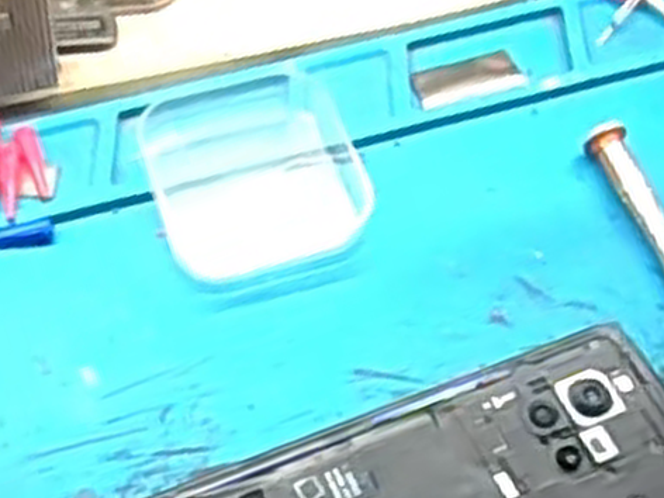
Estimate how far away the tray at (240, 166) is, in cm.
35.2
